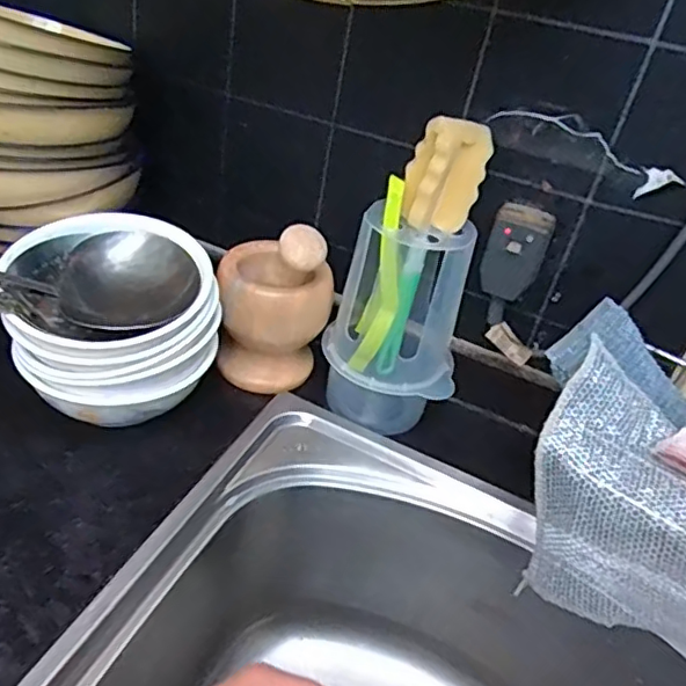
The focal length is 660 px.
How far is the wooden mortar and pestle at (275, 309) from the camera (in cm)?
58.3
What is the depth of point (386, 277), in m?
0.51
